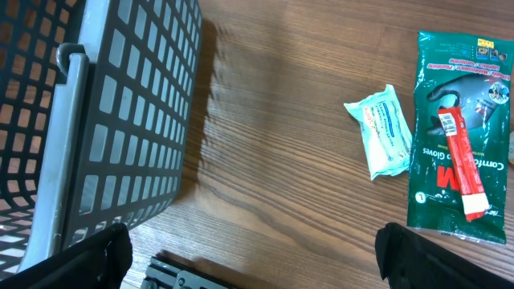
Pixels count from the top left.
Operator: Along the gripper's pointing direction, how far is the fingertip plane from the red stick packet near [475, 203] (centimeters)? No need to be exact.
Robot: 20 cm
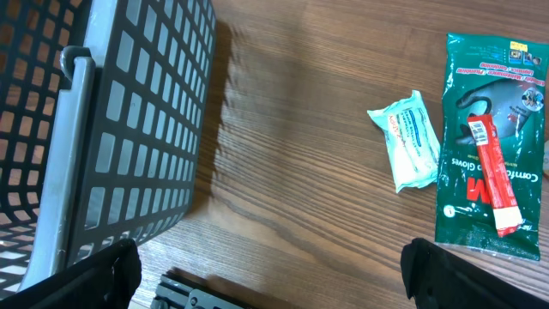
Operator: Along the gripper's pointing direction, how far is the fingertip plane from the small teal packet near [403, 121] (centimeters)? No need to be exact.
Robot: 27 cm
